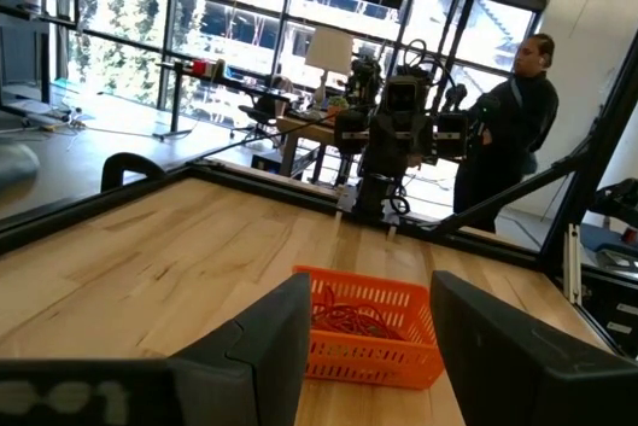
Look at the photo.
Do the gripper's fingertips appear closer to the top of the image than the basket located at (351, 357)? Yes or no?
yes
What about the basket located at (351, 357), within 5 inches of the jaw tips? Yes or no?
no
